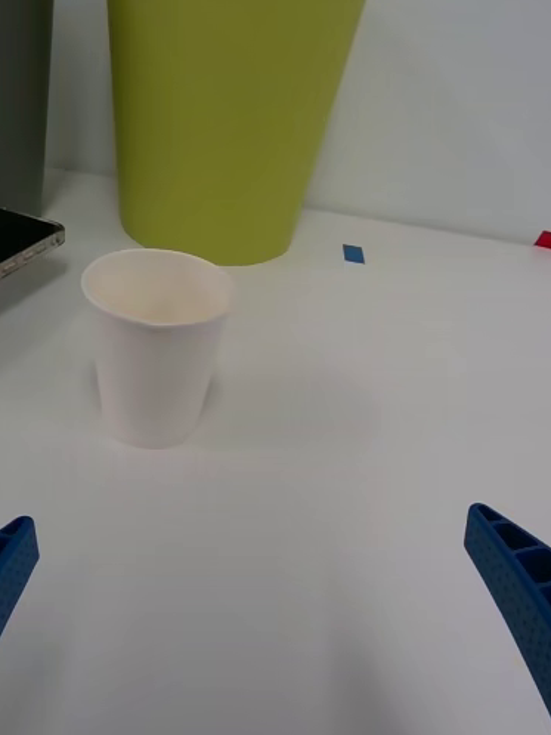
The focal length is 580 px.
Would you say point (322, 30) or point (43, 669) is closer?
point (43, 669)

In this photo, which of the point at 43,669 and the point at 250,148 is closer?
the point at 43,669

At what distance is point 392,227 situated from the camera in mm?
625

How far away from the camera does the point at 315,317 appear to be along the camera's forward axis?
1.435 feet

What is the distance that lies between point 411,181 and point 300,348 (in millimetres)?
307

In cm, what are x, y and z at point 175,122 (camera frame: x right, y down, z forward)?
(-7.1, -17.5, 40.6)

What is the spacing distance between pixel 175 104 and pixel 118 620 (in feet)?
1.090

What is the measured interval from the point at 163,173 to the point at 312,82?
5.01 inches

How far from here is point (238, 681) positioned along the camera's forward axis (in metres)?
0.212

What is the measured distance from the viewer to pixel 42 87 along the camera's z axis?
43.0 cm

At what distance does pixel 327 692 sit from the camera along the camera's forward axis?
21.4cm

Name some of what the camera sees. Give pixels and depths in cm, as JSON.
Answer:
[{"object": "small white paper cup", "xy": [154, 343], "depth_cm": 24.9}, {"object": "light green bin", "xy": [231, 92], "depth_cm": 39.0}]

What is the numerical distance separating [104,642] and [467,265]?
0.482 m

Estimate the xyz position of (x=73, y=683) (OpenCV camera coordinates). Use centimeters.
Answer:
(-7.1, 11.0, 19.9)

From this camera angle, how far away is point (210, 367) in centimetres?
28.5

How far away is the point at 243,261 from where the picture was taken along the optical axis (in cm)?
48.4

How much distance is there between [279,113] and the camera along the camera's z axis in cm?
41.0

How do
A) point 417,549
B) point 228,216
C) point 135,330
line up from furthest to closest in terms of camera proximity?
point 228,216
point 417,549
point 135,330
